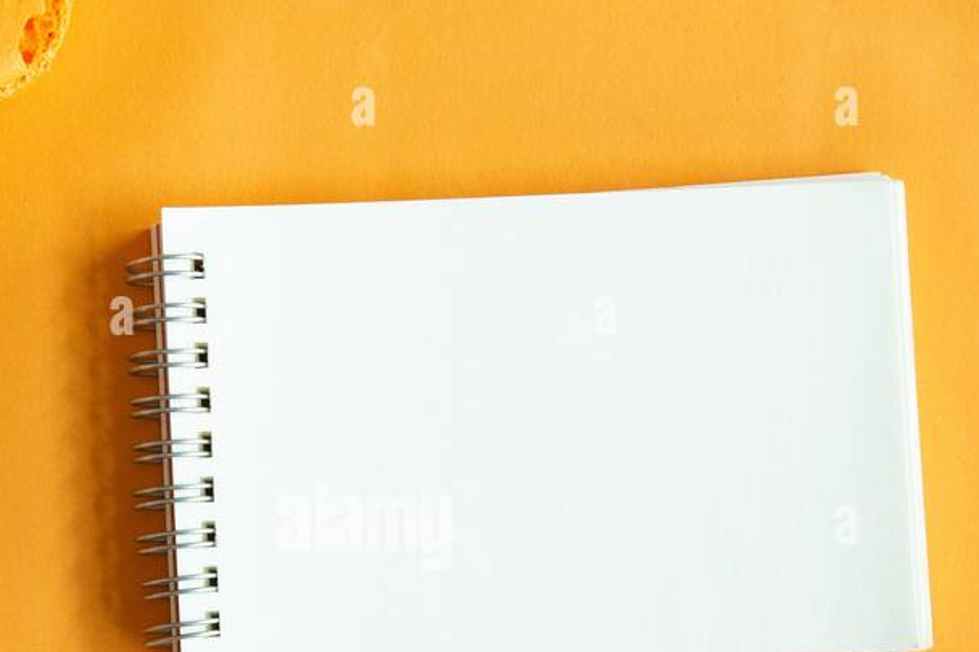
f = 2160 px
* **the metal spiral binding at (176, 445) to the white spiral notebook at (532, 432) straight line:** 3 inches
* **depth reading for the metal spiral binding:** 16 inches
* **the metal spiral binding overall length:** 3 inches
